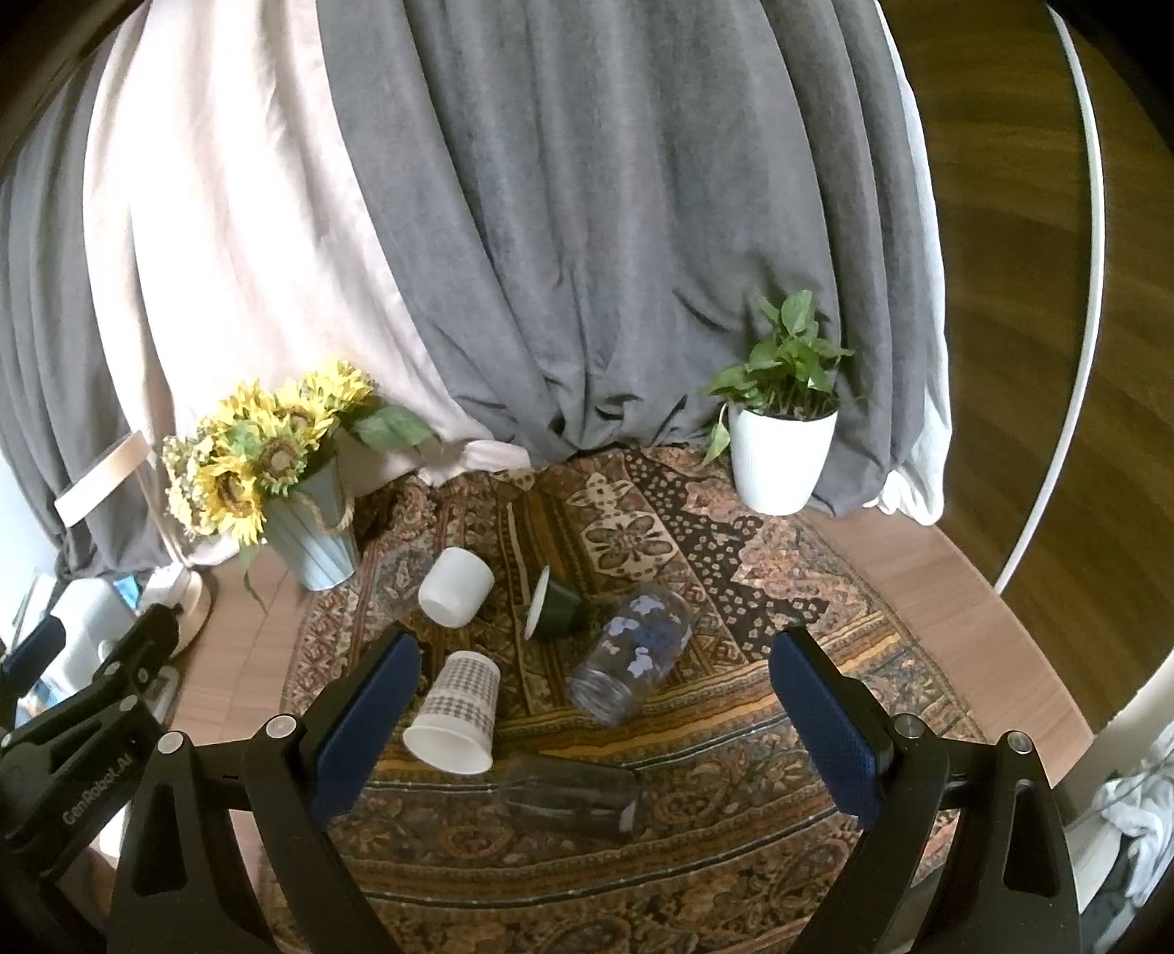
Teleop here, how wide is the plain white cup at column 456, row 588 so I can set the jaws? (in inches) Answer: About 2.5 inches.
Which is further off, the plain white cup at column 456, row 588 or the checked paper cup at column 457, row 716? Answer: Looks like the plain white cup.
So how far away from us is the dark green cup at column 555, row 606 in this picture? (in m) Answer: Somewhere near 0.408 metres.
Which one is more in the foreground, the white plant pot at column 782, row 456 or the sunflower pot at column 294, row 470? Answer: The sunflower pot is the nearer one.
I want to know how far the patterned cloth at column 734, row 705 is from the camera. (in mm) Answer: The depth is 354 millimetres.
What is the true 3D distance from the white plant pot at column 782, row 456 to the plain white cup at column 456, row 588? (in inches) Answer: I'd say 15.4 inches.
